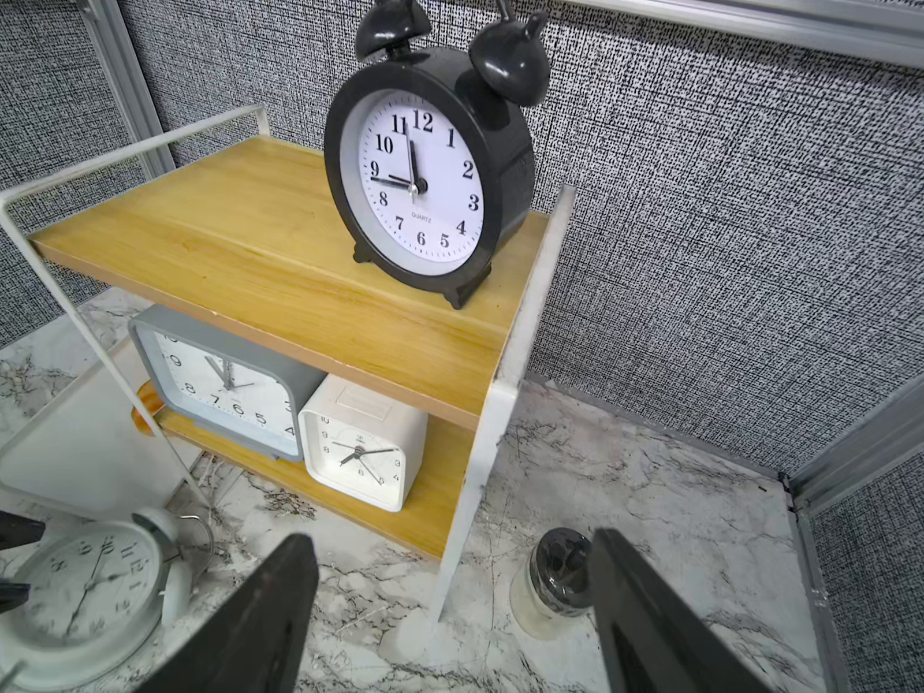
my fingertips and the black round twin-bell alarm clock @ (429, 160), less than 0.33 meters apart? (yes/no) Yes
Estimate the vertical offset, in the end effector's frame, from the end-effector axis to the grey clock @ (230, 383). Down 0.081 meters
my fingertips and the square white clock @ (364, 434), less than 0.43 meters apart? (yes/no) Yes
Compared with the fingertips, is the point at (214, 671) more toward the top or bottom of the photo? Bottom
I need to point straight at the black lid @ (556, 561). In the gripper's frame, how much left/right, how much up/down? Right 0.091 meters and down 0.235 meters
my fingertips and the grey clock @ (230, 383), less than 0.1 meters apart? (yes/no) No
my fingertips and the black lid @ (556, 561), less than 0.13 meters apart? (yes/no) No
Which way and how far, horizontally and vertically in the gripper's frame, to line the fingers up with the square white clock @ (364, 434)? Left 0.066 meters and down 0.097 meters
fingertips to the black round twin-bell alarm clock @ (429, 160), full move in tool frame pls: Left 0.012 meters, up 0.076 meters and forward 0.132 meters
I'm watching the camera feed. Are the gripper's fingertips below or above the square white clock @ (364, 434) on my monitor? Below
